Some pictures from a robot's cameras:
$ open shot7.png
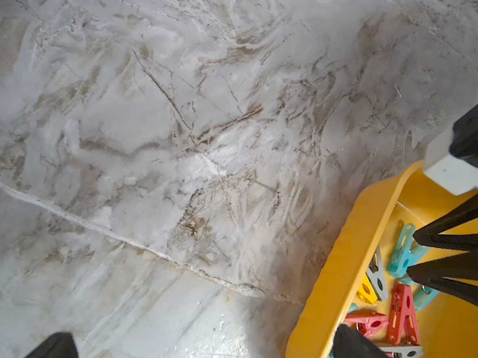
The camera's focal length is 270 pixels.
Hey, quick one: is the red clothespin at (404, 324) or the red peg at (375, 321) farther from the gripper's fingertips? red clothespin
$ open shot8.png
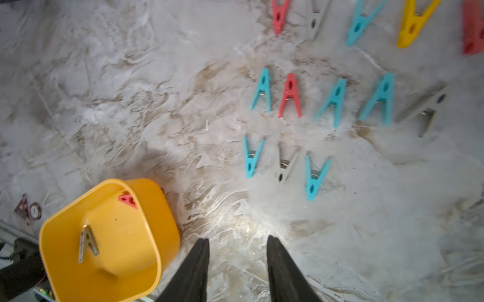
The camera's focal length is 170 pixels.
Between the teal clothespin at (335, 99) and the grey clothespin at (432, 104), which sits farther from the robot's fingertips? grey clothespin
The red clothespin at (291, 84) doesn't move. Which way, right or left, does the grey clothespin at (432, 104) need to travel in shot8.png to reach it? left
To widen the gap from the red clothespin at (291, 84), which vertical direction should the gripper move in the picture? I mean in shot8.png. down
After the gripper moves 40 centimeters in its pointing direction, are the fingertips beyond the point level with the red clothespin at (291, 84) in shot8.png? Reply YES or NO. YES
